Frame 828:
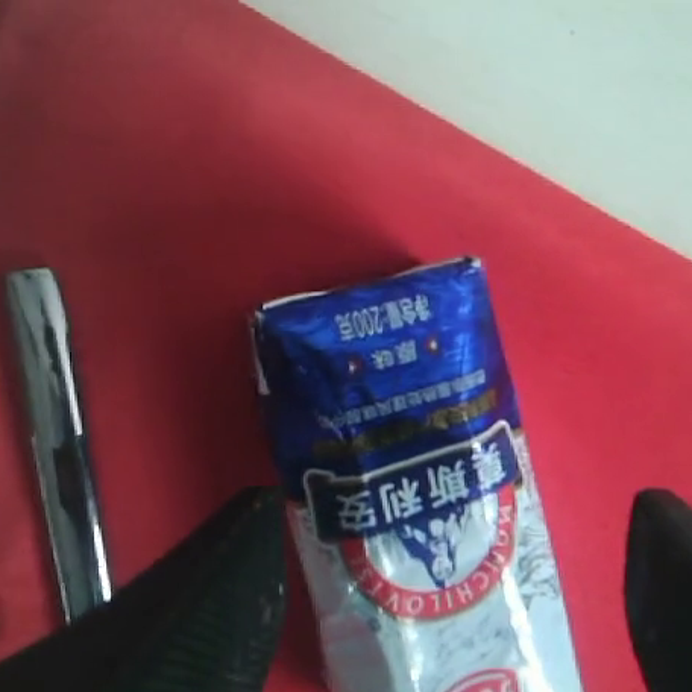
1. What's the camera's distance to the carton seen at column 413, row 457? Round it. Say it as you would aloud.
Fourteen centimetres.
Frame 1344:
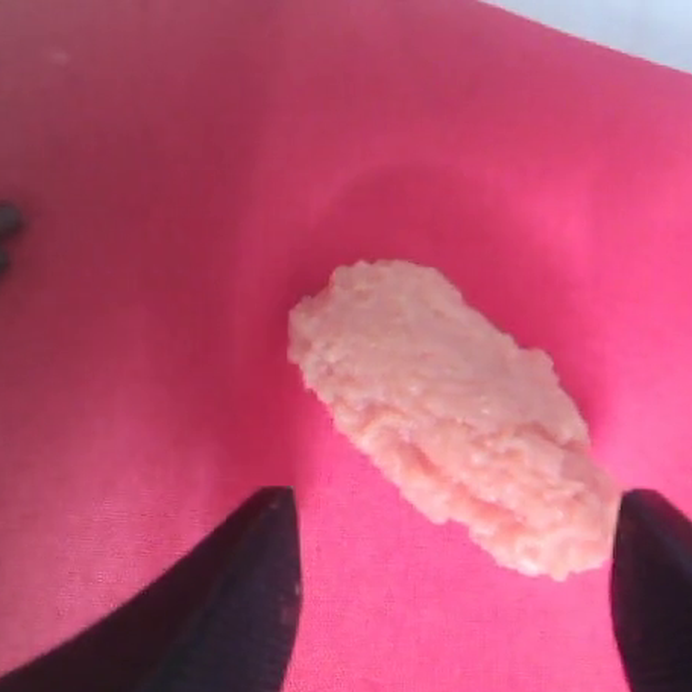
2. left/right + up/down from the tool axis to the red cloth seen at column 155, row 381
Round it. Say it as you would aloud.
Left: five centimetres, up: two centimetres.
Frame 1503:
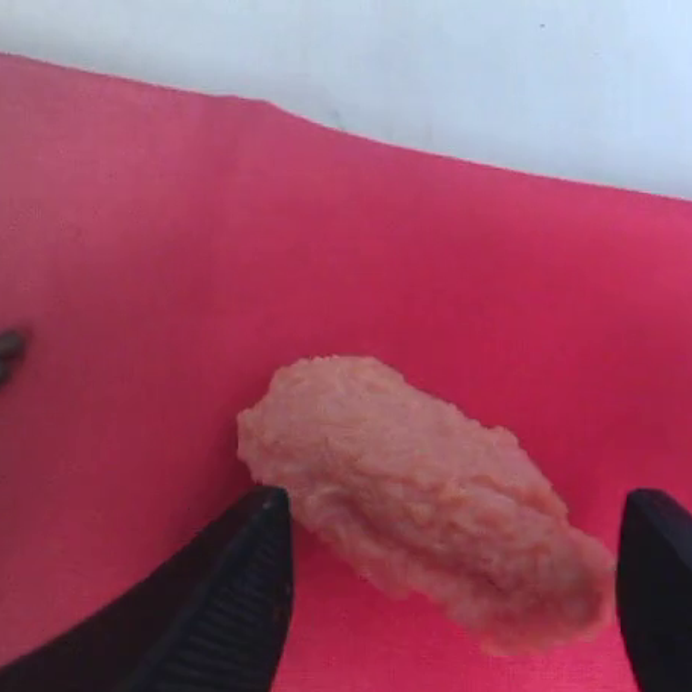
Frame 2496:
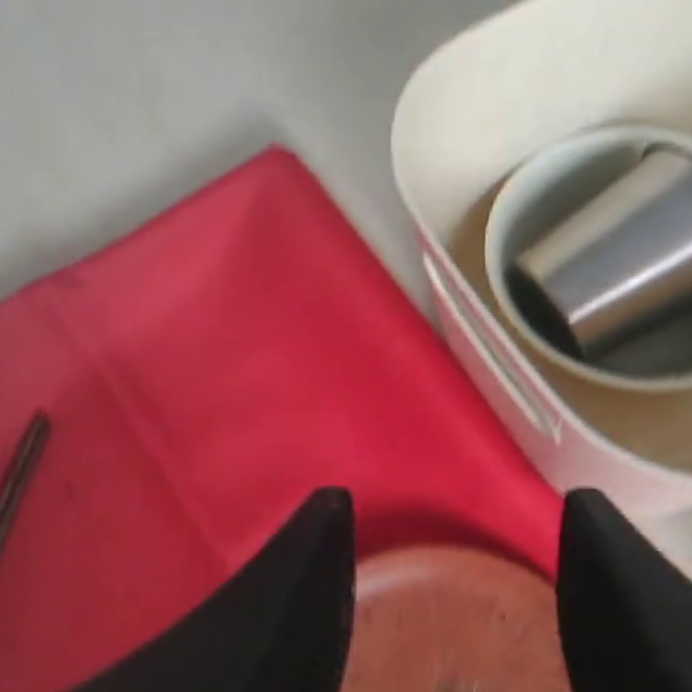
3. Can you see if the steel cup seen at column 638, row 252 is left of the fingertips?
Nope.
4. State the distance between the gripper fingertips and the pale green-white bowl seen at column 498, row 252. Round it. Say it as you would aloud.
Twenty-one centimetres.
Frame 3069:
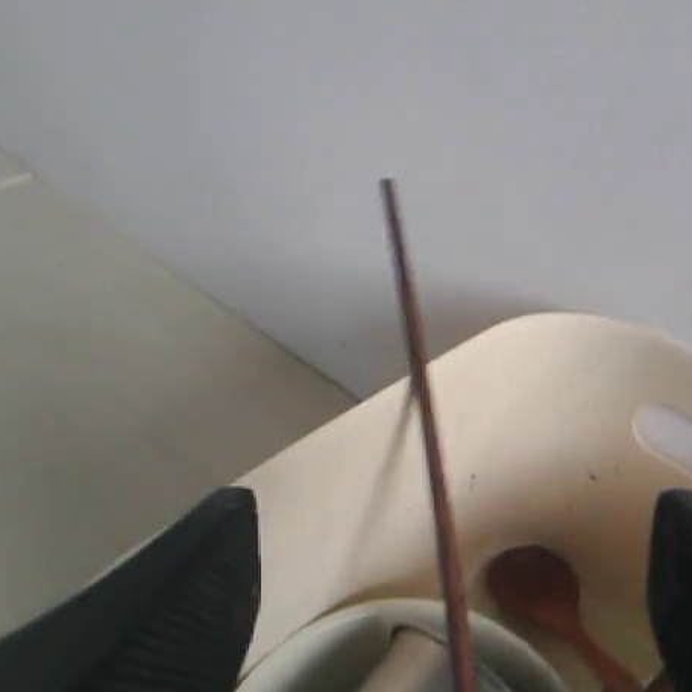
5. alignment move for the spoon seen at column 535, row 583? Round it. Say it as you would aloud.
Right: four centimetres, down: sixteen centimetres.
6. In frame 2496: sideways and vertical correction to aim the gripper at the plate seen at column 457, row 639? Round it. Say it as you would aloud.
Right: zero centimetres, down: fifteen centimetres.
